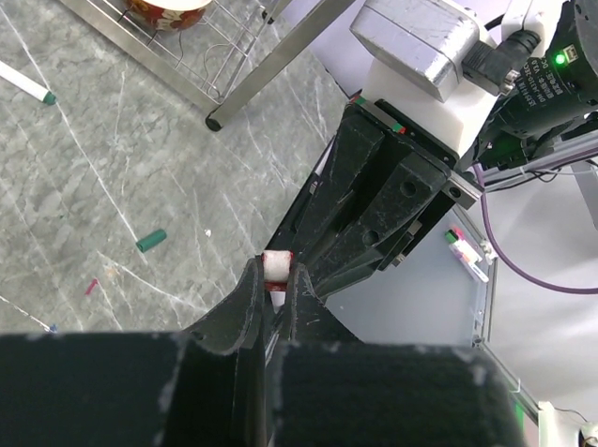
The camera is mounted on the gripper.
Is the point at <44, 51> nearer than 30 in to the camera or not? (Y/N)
Y
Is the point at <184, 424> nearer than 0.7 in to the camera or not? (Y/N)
N
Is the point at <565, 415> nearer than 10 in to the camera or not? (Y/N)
N
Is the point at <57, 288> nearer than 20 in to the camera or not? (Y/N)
Y
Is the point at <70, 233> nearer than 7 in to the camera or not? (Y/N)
N
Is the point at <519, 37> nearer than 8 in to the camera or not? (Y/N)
Y
